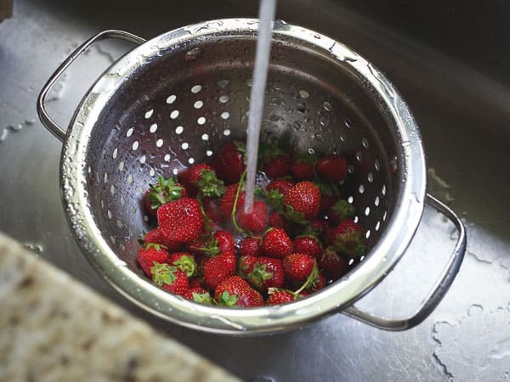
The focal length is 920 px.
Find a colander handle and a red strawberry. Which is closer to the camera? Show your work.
Colander handle: pixel (437, 287), depth ≈ 56.9 cm
Red strawberry: pixel (237, 293), depth ≈ 63.2 cm
Depths: 56.9 < 63.2
Closer to the camera: colander handle
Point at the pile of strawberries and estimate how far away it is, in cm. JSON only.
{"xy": [254, 239], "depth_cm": 68.2}
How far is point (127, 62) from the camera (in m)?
0.62
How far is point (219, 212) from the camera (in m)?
0.70
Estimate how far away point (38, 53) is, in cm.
85.9
